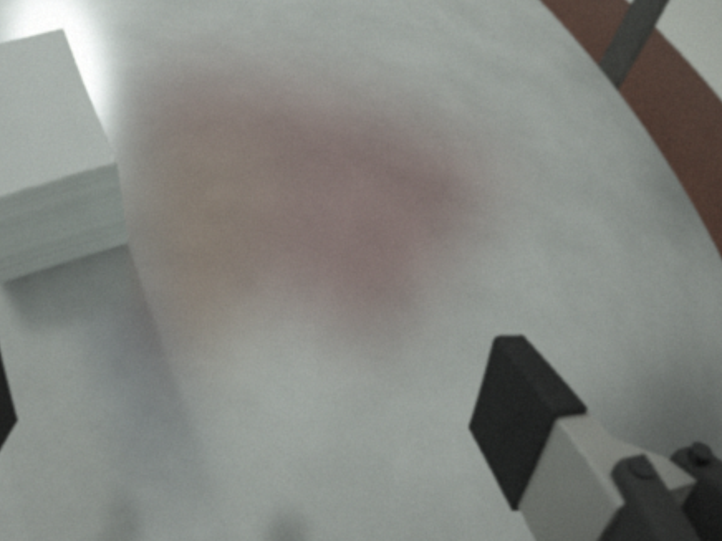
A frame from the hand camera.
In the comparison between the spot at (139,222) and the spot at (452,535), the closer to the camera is the spot at (452,535).
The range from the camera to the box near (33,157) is 7.3 inches.
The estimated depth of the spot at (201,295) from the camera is 9.4 inches.
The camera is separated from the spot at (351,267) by 10.9 inches.
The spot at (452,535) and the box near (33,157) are 10.1 inches apart.
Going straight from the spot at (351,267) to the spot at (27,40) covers 9.5 inches.
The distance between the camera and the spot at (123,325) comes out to 8.6 inches.
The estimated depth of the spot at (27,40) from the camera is 9.2 inches.
